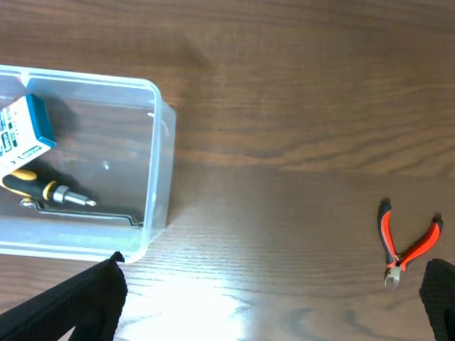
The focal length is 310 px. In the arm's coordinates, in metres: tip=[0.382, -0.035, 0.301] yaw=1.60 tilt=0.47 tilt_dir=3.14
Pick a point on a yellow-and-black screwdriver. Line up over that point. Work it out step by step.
Yellow-and-black screwdriver: pixel (20, 182)
Where the gripper would land: (267, 208)
Gap right in the picture ≈ -0.300 m
Gap up in the picture ≈ 0.031 m
Picture right, in the arm's axes = (cos(yaw), sin(yaw)) = (cos(1.60), sin(1.60)) = (-0.029, 1.000)
Picture up, in the arm's axes = (-sin(yaw), cos(yaw)) = (-1.000, -0.029)
Move = gap right * picture right + gap up * picture up = -0.300 * (-0.029, 1.000) + 0.031 * (-1.000, -0.029) = (-0.022, -0.301) m
Goal = tip + move = (0.382, -0.035) + (-0.022, -0.301) = (0.360, -0.336) m
Length of the move = sqrt((-0.022)^2 + (-0.301)^2) = 0.302 m
Lined up already (within 0.02 m)? 0.302 >= 0.02, so no
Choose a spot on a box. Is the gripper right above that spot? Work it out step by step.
Box: pixel (112, 116)
Where the gripper would land: (267, 208)
Gap right in the picture ≈ -0.204 m
Gap up in the picture ≈ 0.119 m
Picture right, in the arm's axes = (cos(yaw), sin(yaw)) = (cos(1.60), sin(1.60)) = (-0.029, 1.000)
Picture up, in the arm's axes = (-sin(yaw), cos(yaw)) = (-1.000, -0.029)
Move = gap right * picture right + gap up * picture up = -0.204 * (-0.029, 1.000) + 0.119 * (-1.000, -0.029) = (-0.113, -0.207) m
Goal = tip + move = (0.382, -0.035) + (-0.113, -0.207) = (0.269, -0.242) m
Length of the move = sqrt((-0.113)^2 + (-0.207)^2) = 0.236 m
Lined up (within 0.02 m)? 0.236 >= 0.02, so no
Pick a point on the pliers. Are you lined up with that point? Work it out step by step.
Pliers: pixel (398, 262)
Where the gripper would land: (267, 208)
Gap right in the picture ≈ 0.173 m
Gap up in the picture ≈ -0.069 m
Picture right, in the arm's axes = (cos(yaw), sin(yaw)) = (cos(1.60), sin(1.60)) = (-0.029, 1.000)
Picture up, in the arm's axes = (-sin(yaw), cos(yaw)) = (-1.000, -0.029)
Move = gap right * picture right + gap up * picture up = 0.173 * (-0.029, 1.000) + (-0.069) * (-1.000, -0.029) = (0.064, 0.175) m
Goal = tip + move = (0.382, -0.035) + (0.064, 0.175) = (0.446, 0.140) m
Length of the move = sqrt(0.064^2 + 0.175^2) = 0.186 m
Lined up (within 0.02 m)? 0.186 >= 0.02, so no
